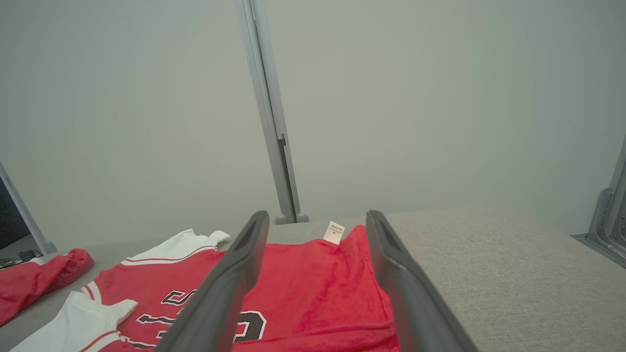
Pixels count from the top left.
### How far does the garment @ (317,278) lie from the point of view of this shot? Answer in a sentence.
It's roughly 28.8 centimetres from the lens.

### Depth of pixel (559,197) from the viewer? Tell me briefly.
Roughly 69.9 centimetres.

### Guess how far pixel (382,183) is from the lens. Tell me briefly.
73.2 centimetres from the camera.

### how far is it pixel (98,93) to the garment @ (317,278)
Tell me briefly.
About 85.9 centimetres apart.

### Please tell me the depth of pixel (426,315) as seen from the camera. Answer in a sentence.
The depth is 6.3 centimetres.

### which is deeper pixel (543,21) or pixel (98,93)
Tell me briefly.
Pixel (98,93), I'd say.

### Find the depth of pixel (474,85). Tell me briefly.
61.9 centimetres from the camera.

